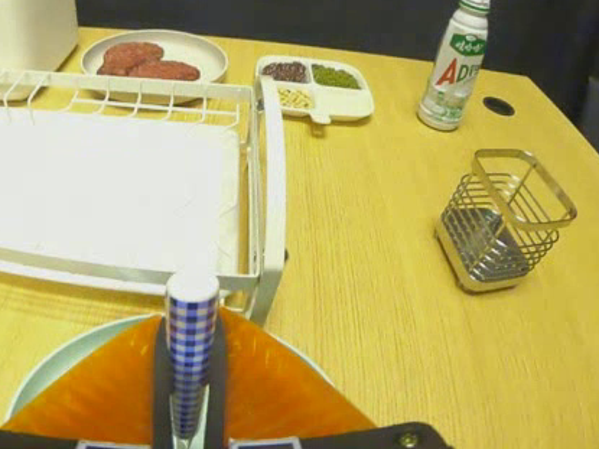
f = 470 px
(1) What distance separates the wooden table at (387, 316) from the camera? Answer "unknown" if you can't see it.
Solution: 13.8in.
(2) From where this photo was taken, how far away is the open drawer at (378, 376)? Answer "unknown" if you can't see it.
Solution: unknown
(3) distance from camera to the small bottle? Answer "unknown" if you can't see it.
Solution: 20.5in.
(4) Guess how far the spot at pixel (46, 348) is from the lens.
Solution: 10.7in.
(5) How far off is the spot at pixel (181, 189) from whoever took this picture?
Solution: 16.5in.
